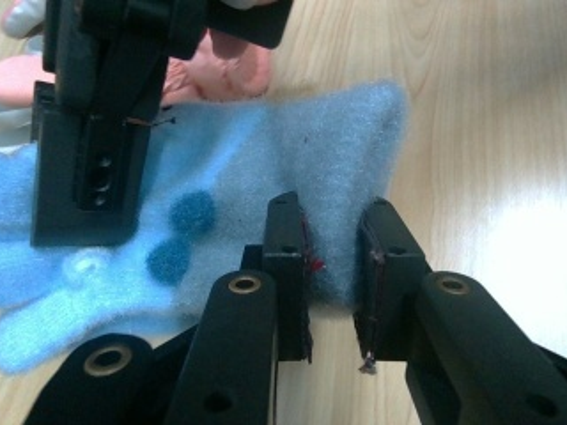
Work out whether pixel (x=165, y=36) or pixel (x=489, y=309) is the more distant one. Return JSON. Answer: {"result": "pixel (x=165, y=36)"}
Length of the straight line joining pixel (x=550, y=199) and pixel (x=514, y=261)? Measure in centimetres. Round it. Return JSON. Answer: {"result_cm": 4}
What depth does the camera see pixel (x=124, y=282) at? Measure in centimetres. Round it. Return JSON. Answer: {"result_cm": 13}
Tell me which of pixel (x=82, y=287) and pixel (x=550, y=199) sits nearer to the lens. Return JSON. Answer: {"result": "pixel (x=82, y=287)"}
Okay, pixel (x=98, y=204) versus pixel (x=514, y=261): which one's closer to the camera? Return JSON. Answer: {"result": "pixel (x=98, y=204)"}
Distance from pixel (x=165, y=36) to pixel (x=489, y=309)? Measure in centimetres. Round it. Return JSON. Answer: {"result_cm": 10}
